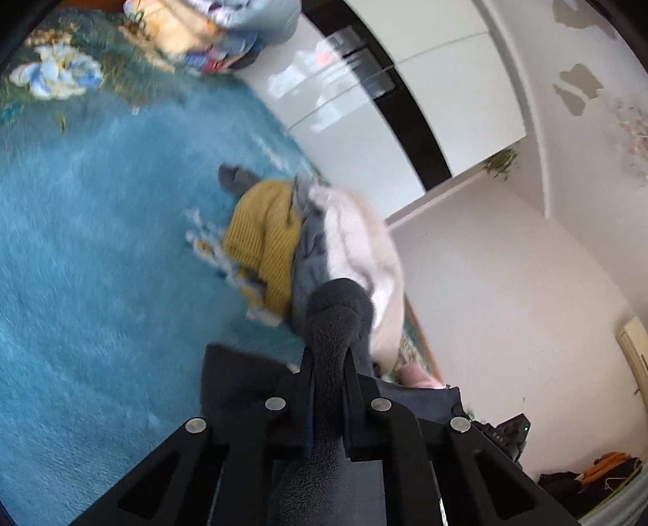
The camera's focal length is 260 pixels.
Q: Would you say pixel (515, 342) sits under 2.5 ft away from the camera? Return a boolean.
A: false
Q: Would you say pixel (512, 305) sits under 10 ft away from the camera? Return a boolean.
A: true
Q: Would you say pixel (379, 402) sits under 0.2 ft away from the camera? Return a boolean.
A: false
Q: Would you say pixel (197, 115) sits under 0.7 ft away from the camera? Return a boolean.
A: false
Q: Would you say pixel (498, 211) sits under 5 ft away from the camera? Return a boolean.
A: false
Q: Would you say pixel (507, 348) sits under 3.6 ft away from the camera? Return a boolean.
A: false
